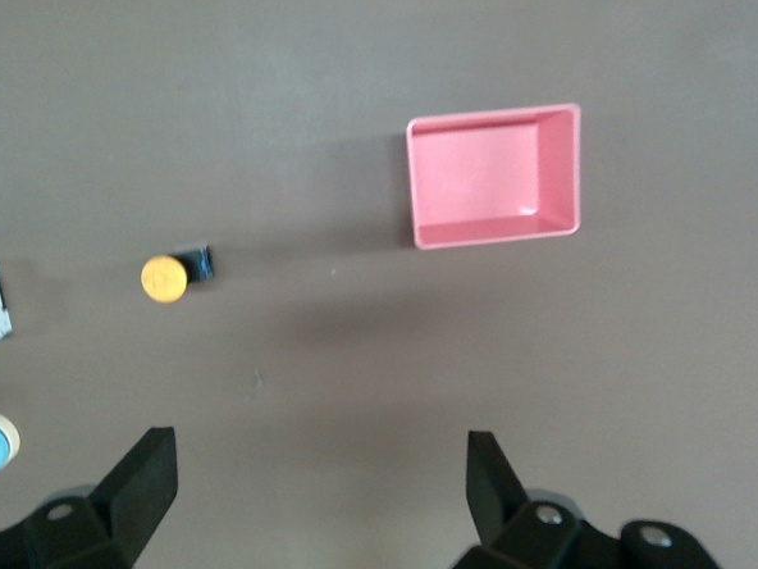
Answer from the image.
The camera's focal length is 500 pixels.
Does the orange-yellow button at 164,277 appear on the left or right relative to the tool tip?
It's left for the orange-yellow button at 164,277.
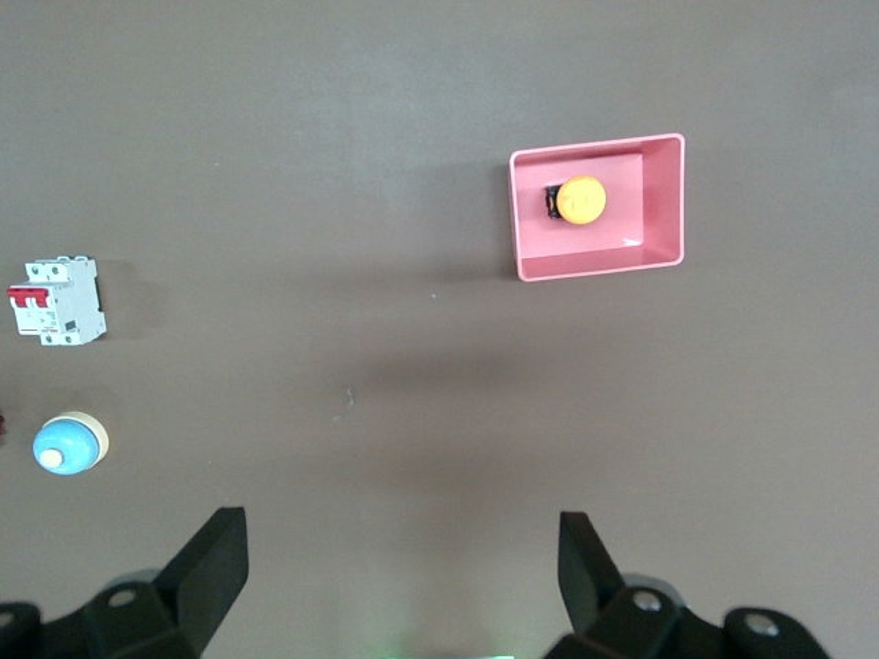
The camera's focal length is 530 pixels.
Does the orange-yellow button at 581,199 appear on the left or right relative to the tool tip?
It's right for the orange-yellow button at 581,199.
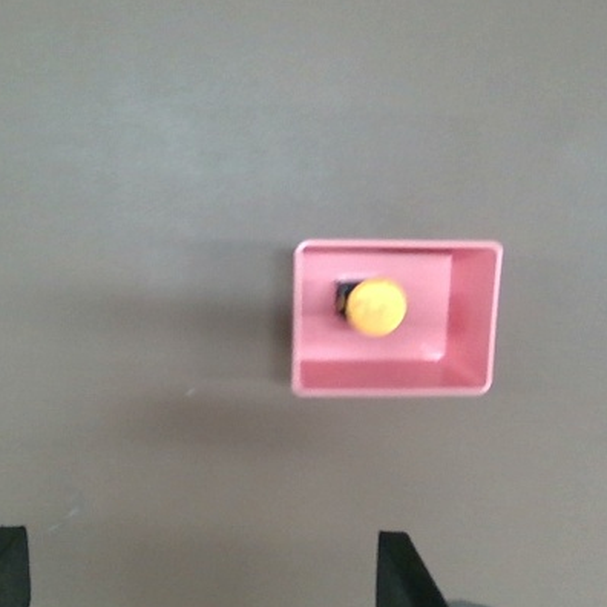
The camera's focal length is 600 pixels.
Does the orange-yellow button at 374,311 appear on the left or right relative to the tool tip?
It's right for the orange-yellow button at 374,311.
